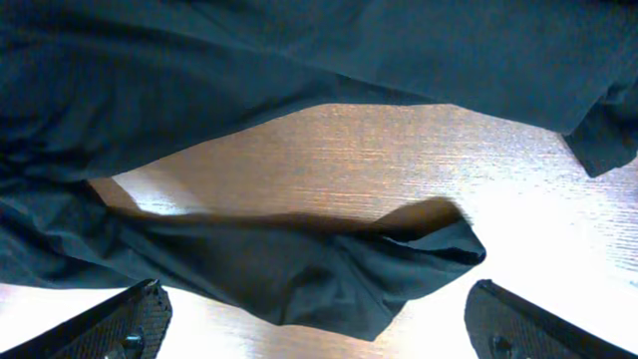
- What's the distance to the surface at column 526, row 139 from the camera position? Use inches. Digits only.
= 8.9
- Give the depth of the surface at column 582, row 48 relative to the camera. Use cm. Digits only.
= 17.4
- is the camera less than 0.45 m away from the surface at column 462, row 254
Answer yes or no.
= Yes.
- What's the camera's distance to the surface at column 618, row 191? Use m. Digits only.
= 0.225
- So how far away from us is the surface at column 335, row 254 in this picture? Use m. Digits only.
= 0.281
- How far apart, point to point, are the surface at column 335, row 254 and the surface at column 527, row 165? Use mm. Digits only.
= 163
